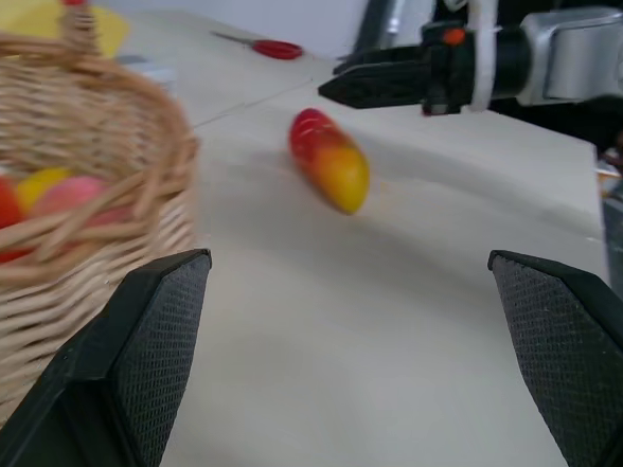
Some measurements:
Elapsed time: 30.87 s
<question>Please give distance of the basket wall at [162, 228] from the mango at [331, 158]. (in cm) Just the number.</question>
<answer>19</answer>
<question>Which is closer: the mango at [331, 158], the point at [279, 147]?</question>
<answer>mango at [331, 158]</answer>
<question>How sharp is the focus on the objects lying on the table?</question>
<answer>Soft and somewhat blurry</answer>
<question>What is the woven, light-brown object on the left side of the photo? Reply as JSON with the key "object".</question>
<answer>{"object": "wicker basket"}</answer>
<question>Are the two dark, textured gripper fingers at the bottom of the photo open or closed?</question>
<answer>The two gripper fingers are open, with a wide gap between them.</answer>
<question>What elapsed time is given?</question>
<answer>The elapsed time given is 30.87 s.</answer>
